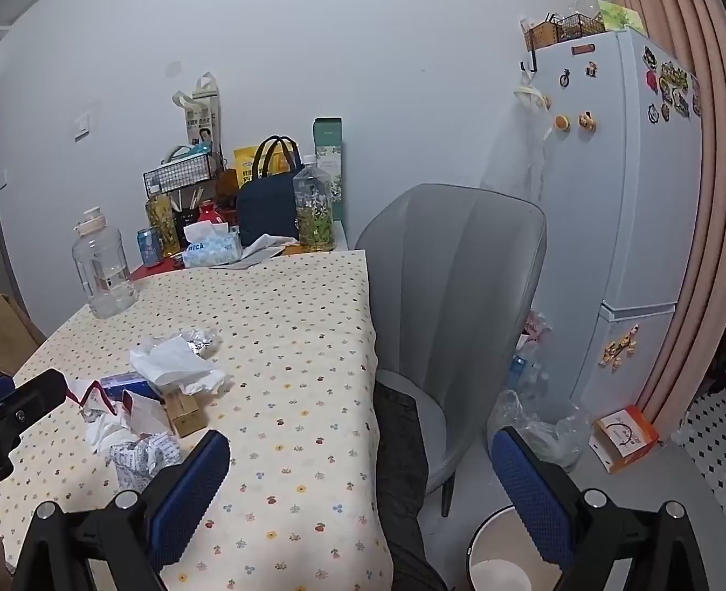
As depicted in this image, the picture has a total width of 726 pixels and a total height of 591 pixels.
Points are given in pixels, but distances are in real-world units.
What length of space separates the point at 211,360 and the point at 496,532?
1.963 ft

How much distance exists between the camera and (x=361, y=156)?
109.1cm

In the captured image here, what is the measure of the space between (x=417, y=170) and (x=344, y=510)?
3.674 ft

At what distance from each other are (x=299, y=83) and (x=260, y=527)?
119.7cm

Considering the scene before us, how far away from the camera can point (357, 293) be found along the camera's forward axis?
1.848ft

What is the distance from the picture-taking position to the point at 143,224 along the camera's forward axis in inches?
43.27

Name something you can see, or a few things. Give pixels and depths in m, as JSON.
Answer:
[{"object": "grey padded chair", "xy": [467, 268], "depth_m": 0.625}, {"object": "round white wastebasket", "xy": [488, 538], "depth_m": 0.481}]

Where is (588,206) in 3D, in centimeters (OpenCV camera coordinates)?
(68.7, -29.3, 82.1)

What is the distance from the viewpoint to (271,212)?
0.806 meters

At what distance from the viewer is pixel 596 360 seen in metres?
0.843

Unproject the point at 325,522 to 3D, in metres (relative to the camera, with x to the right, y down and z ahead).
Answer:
(-0.027, 0.164, 0.200)

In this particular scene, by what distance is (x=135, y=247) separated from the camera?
112.8cm

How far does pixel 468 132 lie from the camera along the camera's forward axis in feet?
3.501

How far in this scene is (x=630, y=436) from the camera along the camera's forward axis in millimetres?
851

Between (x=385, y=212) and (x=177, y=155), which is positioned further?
(x=177, y=155)

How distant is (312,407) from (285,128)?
1019 millimetres

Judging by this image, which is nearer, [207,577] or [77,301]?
[207,577]

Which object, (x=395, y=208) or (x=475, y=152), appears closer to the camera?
(x=395, y=208)
